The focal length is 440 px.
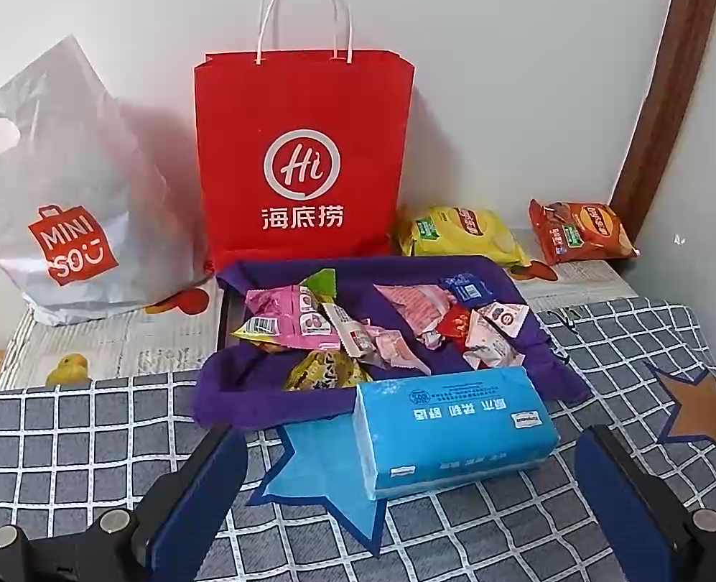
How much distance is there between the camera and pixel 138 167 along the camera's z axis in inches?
16.57

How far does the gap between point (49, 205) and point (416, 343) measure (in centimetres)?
42.6

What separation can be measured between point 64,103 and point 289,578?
438mm

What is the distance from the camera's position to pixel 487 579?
0.27 meters

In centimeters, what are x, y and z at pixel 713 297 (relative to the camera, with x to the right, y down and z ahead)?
(56.7, 0.5, 54.3)

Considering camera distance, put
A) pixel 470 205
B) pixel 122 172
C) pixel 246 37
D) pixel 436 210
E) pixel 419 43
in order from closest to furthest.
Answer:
pixel 122 172
pixel 246 37
pixel 419 43
pixel 436 210
pixel 470 205

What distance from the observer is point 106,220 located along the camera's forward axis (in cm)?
40.7

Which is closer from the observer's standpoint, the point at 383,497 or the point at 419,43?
the point at 383,497

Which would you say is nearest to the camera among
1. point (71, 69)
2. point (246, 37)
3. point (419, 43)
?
point (71, 69)

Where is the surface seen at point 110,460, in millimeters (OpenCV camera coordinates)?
(-229, 148, 335)

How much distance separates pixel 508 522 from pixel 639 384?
0.830ft

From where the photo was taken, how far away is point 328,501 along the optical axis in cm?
33.1

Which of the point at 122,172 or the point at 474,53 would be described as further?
the point at 474,53

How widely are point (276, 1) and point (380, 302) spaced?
0.39 metres

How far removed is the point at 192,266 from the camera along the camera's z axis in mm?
527

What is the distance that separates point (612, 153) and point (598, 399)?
0.48m

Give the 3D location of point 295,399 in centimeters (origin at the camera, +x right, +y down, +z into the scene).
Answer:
(-5.5, 9.2, 37.0)

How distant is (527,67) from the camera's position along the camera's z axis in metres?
0.55

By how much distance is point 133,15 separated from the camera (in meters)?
0.40

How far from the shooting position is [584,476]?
0.10 metres

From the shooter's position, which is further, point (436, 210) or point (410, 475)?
point (436, 210)

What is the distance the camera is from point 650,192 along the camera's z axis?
0.66 meters

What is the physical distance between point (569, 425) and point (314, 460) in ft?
0.83
